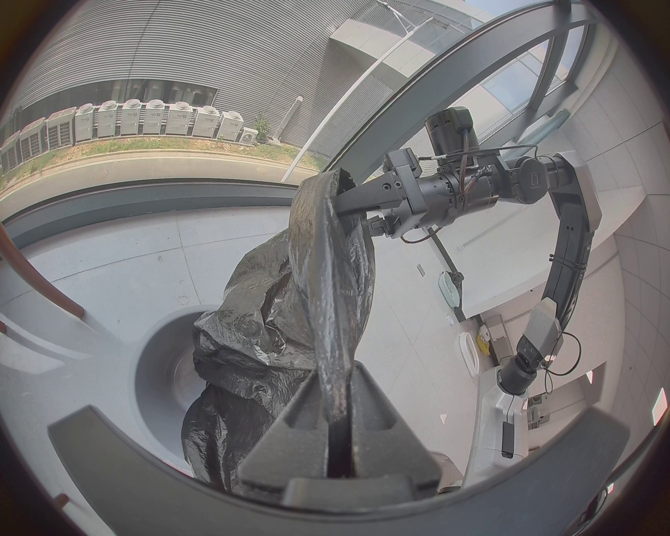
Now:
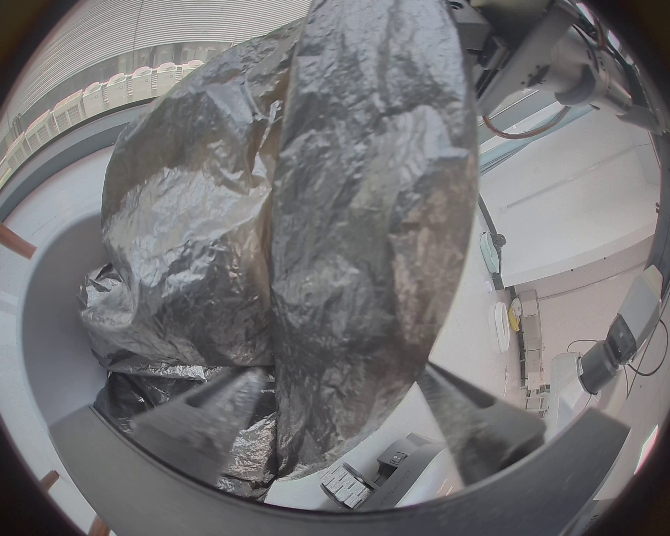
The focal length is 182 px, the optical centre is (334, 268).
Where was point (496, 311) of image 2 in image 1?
[461, 341]
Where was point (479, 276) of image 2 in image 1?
[441, 313]
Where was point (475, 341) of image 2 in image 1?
[442, 371]
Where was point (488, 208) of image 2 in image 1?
[446, 249]
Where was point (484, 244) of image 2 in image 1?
[442, 283]
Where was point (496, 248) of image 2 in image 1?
[455, 284]
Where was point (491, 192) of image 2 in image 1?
[447, 234]
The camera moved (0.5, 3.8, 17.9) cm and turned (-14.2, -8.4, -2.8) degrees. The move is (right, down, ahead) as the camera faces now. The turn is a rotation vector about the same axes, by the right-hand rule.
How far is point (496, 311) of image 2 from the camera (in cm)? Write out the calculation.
In image 1: (461, 341)
Lens distortion: too large to triangulate
Depth by eye ≈ 128.0 cm
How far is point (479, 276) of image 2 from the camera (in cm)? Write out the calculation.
In image 1: (441, 313)
Lens distortion: too large to triangulate
Depth by eye ≈ 120.8 cm
